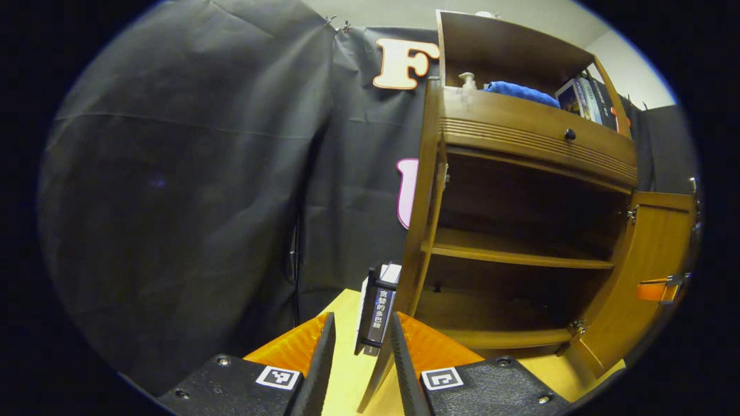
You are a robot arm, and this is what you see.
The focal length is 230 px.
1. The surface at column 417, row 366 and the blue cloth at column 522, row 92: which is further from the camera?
the blue cloth at column 522, row 92
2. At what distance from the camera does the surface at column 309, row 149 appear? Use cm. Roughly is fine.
59 centimeters
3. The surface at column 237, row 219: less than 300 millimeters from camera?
no
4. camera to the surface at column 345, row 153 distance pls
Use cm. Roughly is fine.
76 centimeters
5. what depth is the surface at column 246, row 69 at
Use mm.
384 millimeters
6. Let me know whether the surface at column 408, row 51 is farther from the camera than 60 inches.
no
